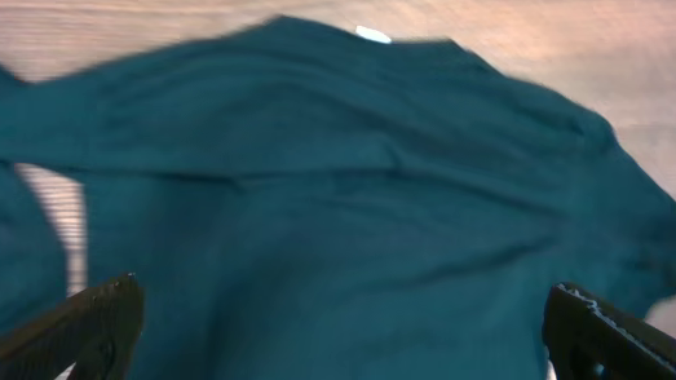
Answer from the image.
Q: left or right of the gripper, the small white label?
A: Right
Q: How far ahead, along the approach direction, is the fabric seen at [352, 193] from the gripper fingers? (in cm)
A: 25.3 cm
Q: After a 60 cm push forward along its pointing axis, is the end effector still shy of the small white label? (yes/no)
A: No
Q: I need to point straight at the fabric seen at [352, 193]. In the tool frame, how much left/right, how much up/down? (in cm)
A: Right 0.5 cm, down 13.2 cm
